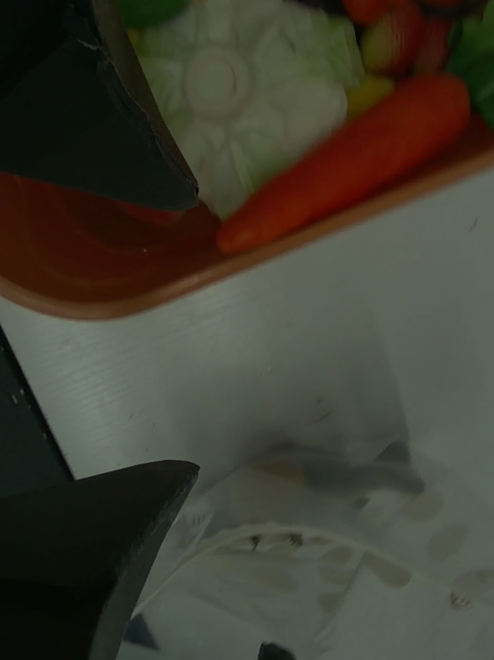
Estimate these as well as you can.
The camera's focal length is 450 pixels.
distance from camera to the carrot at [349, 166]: 21 centimetres.
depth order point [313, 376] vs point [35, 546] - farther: Point [313, 376].
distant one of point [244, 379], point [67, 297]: Point [244, 379].
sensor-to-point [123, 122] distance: 9 centimetres.
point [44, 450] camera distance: 39 centimetres.
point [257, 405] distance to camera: 40 centimetres.
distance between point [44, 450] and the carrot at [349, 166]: 34 centimetres.
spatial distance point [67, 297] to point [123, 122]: 13 centimetres.
